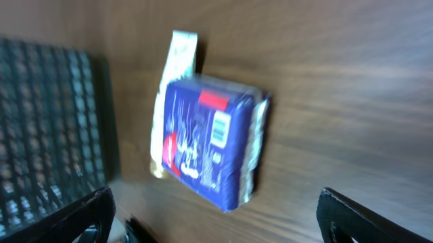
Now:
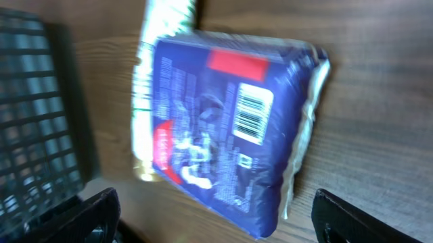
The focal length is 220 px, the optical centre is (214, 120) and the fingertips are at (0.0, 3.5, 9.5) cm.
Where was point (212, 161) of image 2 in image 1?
[198, 159]
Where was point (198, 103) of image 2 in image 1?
[191, 122]
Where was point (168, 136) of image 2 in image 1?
[173, 142]
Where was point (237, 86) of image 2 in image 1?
[214, 113]
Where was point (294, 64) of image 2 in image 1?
[242, 102]
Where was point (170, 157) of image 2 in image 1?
[173, 157]
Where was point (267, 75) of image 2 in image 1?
[229, 107]
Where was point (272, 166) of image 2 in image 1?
[231, 161]
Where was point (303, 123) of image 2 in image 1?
[253, 137]
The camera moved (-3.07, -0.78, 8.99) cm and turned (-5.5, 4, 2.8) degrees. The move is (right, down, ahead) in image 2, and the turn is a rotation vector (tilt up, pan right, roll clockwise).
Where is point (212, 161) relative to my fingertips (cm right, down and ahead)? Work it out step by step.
Match in image 1: (198, 159)
Lens distortion: small
Without the rotation = (198, 159) rotated by (5.5, -4, -2.8) degrees = (184, 139)
Disparity in x = 184 - 212 = -28 px
Pixels from centre = 184 - 214 = -30 px
Depth = (focal length * move right - pixels from centre * move ahead) / disparity = (220 * (-3.07) - (-30) * 8.99) / (-28) = (-675.4 - (-269.7)) / (-28) = -405.7 / (-28) = 14.5 cm
Right of the camera = (x - centre x) * depth / focal length = (212 - 214) * 14.5 / 220 = -0.1 cm
Down from the camera = (y - centre y) * depth / focal length = (161 - 120) * 14.5 / 220 = 2.7 cm
Offset = (right, down, depth) - fingertips = (-0.1, 2.7, 14.5) - (0.0, 3.5, 9.5) = (-0.1, -0.8, 5.0) cm
If I closed now, would that point be between the fingertips? no
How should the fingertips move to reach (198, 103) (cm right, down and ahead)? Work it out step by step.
Match in image 1: (191, 122)
Lens distortion: small
Without the rotation = (191, 122) rotated by (5.5, -4, -2.8) degrees = (175, 102)
Disparity in x = 175 - 198 = -23 px
Pixels from centre = 175 - 214 = -39 px
Depth = (focal length * move right - pixels from centre * move ahead) / disparity = (220 * (-3.07) - (-39) * 8.99) / (-23) = (-675.4 - (-350.61)) / (-23) = -324.79 / (-23) = 14.1 cm
Right of the camera = (x - centre x) * depth / focal length = (198 - 214) * 14.1 / 220 = -1.0 cm
Down from the camera = (y - centre y) * depth / focal length = (103 - 120) * 14.1 / 220 = -1.1 cm
Offset = (right, down, depth) - fingertips = (-1.0, -1.1, 14.1) - (0.0, 3.5, 9.5) = (-1.0, -4.6, 4.6) cm
If I closed now, would that point be between the fingertips? no
